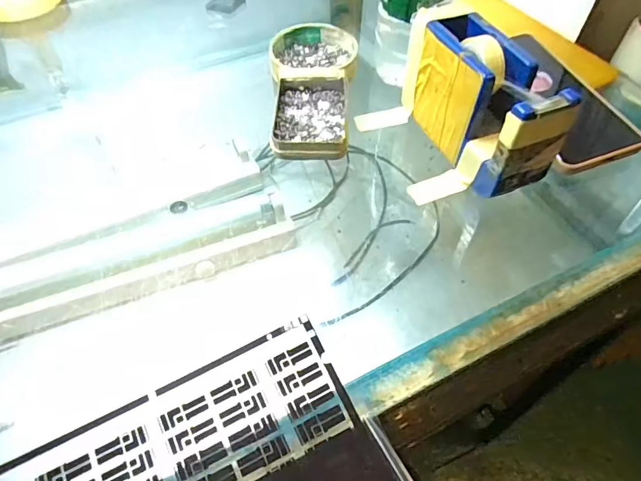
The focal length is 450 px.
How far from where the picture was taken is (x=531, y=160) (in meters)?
0.298

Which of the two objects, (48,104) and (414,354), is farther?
(48,104)

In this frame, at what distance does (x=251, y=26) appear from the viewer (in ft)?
2.497

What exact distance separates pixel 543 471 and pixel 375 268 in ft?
2.358

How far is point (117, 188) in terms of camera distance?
102.6cm

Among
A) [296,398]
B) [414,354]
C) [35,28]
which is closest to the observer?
[296,398]

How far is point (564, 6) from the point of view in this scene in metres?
0.440

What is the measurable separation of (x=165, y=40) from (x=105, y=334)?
0.474m

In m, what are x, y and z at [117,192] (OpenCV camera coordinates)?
(-0.466, -0.111, 1.033)

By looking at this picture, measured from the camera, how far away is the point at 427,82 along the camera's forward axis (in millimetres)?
346

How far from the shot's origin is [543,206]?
21.33 inches

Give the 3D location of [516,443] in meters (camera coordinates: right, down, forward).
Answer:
(0.411, 0.426, 0.944)

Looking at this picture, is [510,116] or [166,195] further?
[166,195]

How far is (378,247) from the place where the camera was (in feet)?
1.692

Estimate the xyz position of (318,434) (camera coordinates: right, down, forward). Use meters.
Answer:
(-0.001, 0.096, 0.224)

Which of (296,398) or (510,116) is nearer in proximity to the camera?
(296,398)

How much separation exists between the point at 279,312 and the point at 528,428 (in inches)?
30.50

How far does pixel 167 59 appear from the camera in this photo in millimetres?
726

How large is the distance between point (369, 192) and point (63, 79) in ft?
1.560

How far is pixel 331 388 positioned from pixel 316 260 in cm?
28.3

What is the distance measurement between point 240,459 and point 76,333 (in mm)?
317

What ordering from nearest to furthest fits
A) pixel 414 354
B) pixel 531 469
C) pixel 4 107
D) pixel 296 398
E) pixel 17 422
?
pixel 296 398 < pixel 414 354 < pixel 17 422 < pixel 4 107 < pixel 531 469

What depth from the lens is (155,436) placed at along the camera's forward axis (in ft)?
0.725
